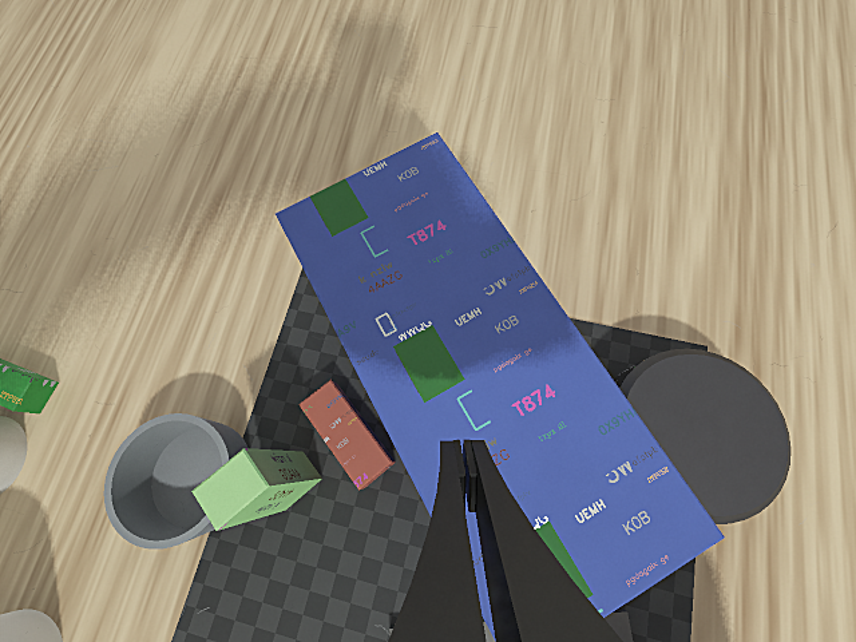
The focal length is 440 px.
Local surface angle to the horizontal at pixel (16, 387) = 1°
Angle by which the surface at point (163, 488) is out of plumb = 90°
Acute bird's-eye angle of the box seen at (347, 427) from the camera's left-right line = 51°
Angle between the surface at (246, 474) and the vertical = 90°
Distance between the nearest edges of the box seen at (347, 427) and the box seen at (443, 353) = 1.4 centimetres
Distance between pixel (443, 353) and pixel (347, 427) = 11.0 centimetres
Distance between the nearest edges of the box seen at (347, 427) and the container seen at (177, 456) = 4.0 centimetres
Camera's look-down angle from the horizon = 72°
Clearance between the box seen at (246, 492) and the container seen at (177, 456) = 0.7 centimetres
